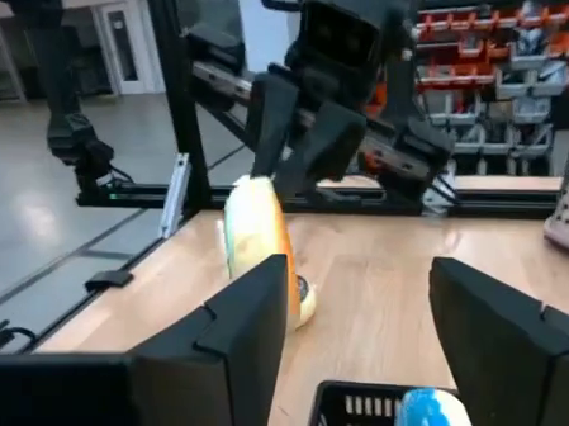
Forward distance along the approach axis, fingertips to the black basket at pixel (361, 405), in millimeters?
125
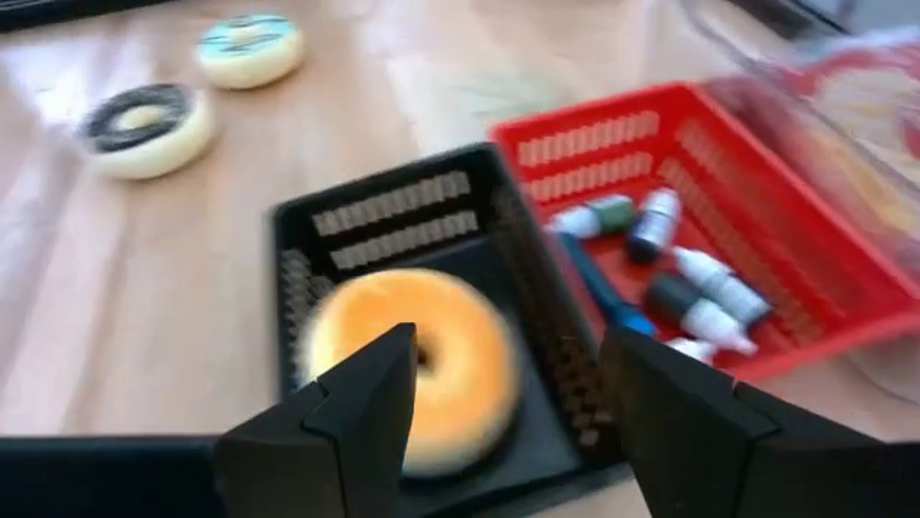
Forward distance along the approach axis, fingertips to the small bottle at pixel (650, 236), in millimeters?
127
